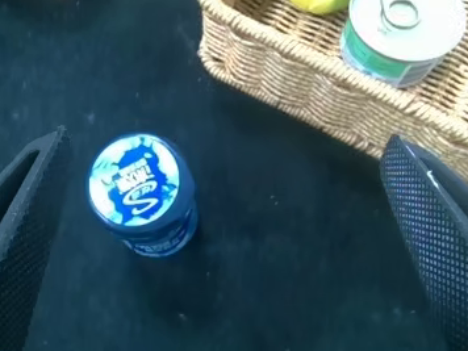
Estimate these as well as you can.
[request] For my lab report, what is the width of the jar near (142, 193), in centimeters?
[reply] Probably around 4.4cm.
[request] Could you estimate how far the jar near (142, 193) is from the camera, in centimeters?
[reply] I'd estimate 18.8cm.
